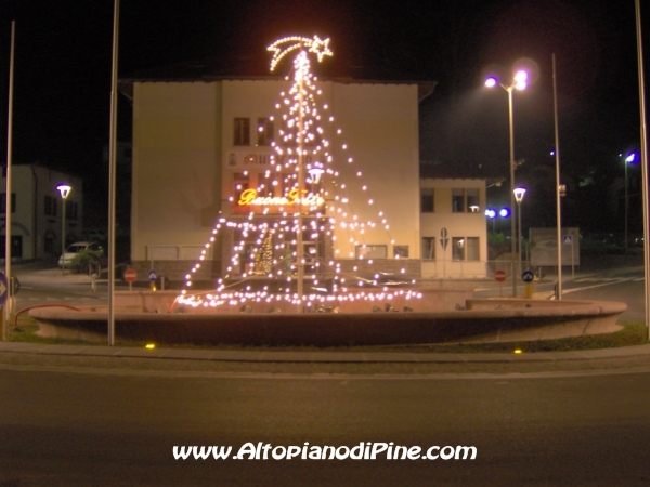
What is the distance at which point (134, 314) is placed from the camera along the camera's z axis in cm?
1658

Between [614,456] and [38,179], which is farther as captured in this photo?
[38,179]

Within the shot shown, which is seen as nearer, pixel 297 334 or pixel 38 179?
pixel 297 334

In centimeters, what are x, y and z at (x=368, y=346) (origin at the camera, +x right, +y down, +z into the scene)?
(97, 230, 1627)

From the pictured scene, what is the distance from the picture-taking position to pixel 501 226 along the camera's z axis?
75.7 metres

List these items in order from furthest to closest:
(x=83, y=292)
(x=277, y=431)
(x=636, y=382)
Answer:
(x=83, y=292) > (x=636, y=382) > (x=277, y=431)

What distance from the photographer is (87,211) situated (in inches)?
2879

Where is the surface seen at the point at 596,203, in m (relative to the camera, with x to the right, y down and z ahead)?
(26.67, -3.89, 72.06)

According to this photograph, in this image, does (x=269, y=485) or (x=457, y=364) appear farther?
(x=457, y=364)

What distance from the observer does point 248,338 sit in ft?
53.4

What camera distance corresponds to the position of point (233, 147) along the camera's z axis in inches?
1705

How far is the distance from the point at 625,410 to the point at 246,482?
5726 millimetres

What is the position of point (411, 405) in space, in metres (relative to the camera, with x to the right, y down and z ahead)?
(1.21, 2.28, 10.32)

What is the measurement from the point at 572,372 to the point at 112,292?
953cm

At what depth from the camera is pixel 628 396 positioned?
10906 millimetres

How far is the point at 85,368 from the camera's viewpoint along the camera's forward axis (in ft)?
45.4

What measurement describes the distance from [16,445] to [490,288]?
35246mm

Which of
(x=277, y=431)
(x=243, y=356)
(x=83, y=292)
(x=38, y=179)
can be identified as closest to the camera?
(x=277, y=431)

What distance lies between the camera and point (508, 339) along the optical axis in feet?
55.4

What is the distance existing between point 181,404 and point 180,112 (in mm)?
35733

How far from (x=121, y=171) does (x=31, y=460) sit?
2554 inches

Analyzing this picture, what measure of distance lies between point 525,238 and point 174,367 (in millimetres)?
56371

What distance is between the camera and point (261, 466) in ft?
23.4
